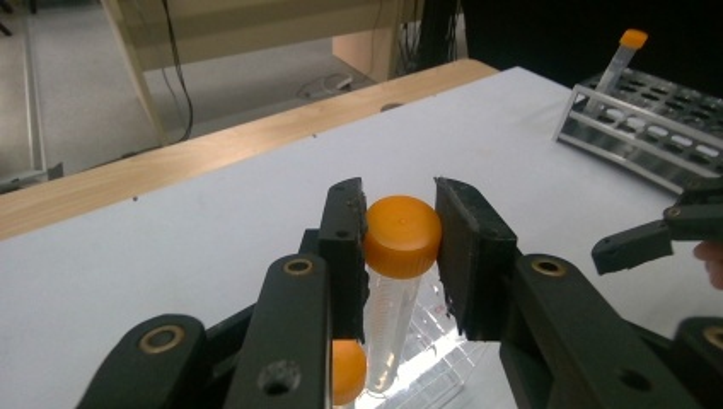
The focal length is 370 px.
Q1. Which is farther out, the surface at (679, 244) or the surface at (360, 113)?
A: the surface at (360, 113)
B: the surface at (679, 244)
A1. A

Q2. Does the gap between the lens and the surface at (575, 171) exceed 83 centimeters?
A: Yes
B: No
A2. B

Q3. Looking at this photo, what's the depth of the surface at (430, 96)?
A: 229 centimeters
B: 110 centimeters
C: 26 centimeters
D: 53 centimeters
A3. D

Q4. Is the distance from the camera to the surface at (144, 50) smaller than the distance from the camera to the surface at (326, 43)?
A: Yes
B: No
A4. A

Q5. Range to the surface at (573, 19)?
A: 316 centimeters
B: 107 centimeters
C: 543 centimeters
D: 183 centimeters
A5. B

